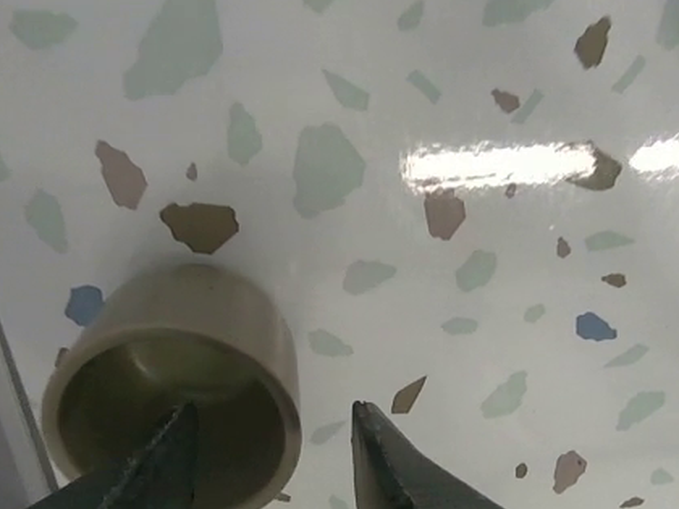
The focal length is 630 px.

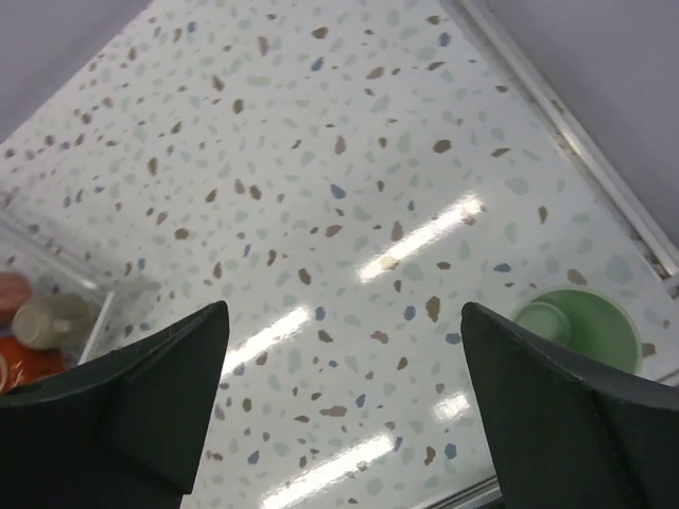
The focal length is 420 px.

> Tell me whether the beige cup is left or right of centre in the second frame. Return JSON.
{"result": "left"}
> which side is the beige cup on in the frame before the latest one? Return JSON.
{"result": "left"}
